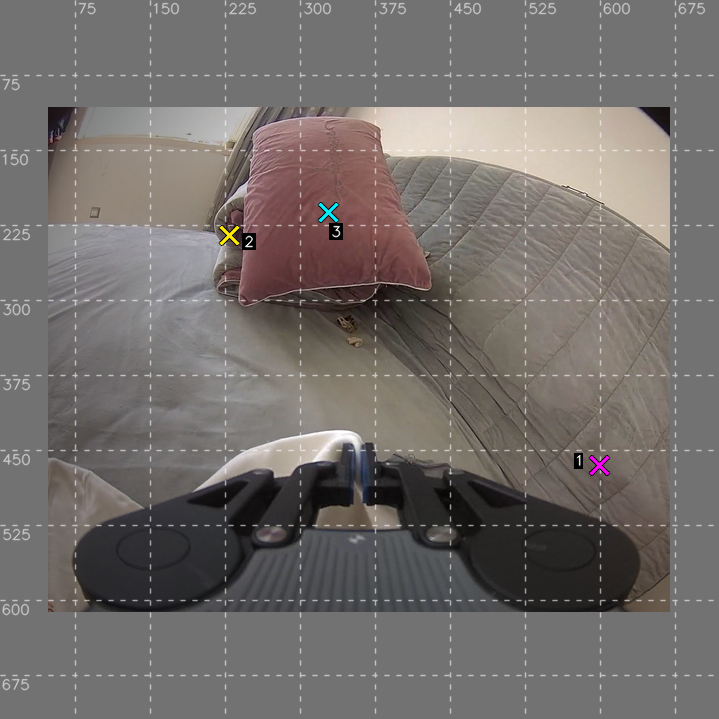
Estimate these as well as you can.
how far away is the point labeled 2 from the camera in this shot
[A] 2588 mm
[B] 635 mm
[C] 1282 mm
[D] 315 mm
[B] 635 mm
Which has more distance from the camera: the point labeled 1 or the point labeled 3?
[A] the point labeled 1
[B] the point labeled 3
[B] the point labeled 3
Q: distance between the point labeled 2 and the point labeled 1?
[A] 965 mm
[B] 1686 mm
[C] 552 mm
[A] 965 mm
